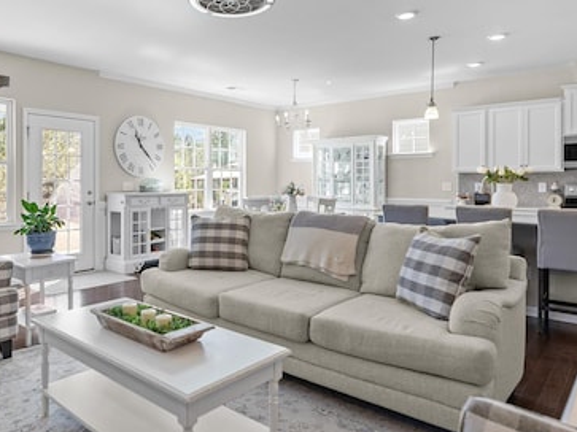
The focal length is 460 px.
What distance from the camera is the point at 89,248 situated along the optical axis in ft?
18.8

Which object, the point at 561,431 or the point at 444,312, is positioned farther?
the point at 444,312

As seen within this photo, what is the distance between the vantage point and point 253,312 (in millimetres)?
2722

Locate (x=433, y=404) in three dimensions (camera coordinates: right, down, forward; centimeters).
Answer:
(64, 85, 217)

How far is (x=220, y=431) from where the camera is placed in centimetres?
189

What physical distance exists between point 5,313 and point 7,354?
0.94 ft

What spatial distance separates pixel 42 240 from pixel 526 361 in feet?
11.7

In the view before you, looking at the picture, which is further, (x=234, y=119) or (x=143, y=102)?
(x=234, y=119)

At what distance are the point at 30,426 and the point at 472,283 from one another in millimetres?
2426

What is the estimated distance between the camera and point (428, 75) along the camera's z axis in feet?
21.2

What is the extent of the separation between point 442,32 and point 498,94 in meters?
2.31

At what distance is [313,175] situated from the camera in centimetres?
810

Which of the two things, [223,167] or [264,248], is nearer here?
[264,248]

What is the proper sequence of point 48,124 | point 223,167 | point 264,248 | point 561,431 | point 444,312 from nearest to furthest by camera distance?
point 561,431 → point 444,312 → point 264,248 → point 48,124 → point 223,167

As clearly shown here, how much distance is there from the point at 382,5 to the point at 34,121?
12.8 feet

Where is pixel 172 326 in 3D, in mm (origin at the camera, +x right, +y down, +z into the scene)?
(-512, 482, 1972)

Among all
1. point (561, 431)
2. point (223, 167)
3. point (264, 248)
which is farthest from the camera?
point (223, 167)

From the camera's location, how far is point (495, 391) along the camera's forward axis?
7.38ft

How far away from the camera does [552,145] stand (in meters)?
6.01

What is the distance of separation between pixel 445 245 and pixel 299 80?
4.43 metres

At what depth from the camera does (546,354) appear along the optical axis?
11.2 ft

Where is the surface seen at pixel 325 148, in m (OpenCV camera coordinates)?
(0.57, -1.14, 7.93)

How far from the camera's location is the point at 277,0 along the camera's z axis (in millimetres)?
3723
